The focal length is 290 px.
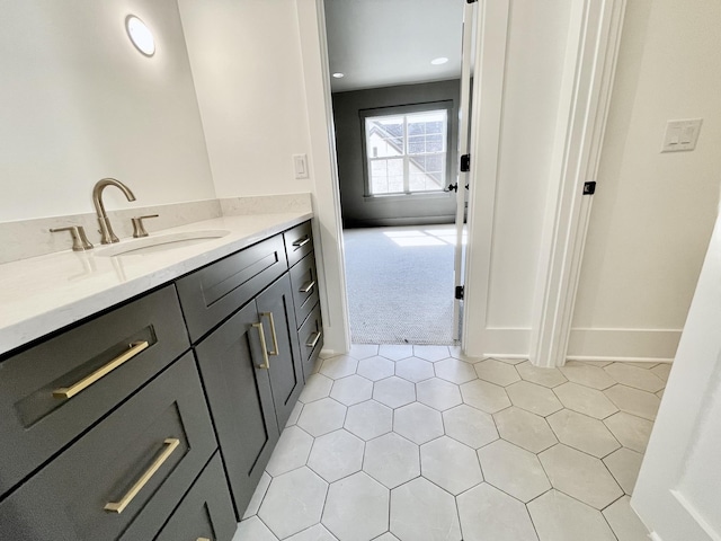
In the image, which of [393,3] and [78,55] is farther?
[393,3]

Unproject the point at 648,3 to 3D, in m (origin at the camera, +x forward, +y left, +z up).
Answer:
(1.12, -1.11, 1.03)

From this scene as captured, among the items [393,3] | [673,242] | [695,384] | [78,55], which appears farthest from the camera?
[393,3]

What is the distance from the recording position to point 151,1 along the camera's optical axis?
126 cm

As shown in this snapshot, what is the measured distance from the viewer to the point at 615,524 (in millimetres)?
845

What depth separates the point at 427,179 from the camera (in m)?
5.95

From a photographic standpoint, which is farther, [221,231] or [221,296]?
[221,231]

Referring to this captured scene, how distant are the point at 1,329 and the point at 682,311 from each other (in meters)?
2.32

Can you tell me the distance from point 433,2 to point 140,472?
12.0 ft

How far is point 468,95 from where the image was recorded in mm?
1365

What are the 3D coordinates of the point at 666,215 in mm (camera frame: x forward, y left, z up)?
(1333, -1404, 251)

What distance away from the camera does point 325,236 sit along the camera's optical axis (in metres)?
1.59

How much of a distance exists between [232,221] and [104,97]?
620 mm

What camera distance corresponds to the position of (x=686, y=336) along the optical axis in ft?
2.37

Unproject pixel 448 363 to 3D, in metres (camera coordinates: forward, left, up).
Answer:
(1.63, -0.50, -0.52)

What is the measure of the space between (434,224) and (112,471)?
6072 mm

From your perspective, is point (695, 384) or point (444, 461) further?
point (444, 461)

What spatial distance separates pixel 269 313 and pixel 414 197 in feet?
17.9

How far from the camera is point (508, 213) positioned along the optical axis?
1438 millimetres

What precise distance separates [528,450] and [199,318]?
1.23 meters

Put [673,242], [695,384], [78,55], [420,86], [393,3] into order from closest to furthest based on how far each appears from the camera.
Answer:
[695,384], [78,55], [673,242], [393,3], [420,86]

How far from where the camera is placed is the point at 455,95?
5.27 m

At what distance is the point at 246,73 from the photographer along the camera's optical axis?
1.42 metres
